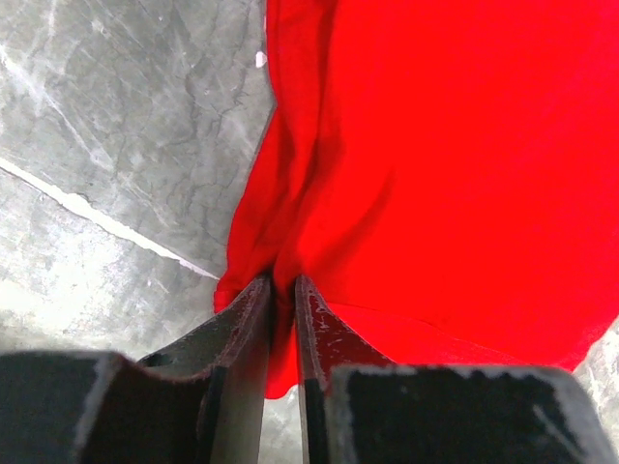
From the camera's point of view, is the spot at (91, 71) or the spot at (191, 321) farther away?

I'd go with the spot at (191, 321).

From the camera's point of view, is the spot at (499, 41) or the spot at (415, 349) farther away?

I'd go with the spot at (415, 349).

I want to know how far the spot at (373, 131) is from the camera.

The camera is 13.7 cm from the spot at (373, 131).

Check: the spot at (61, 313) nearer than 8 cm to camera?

No

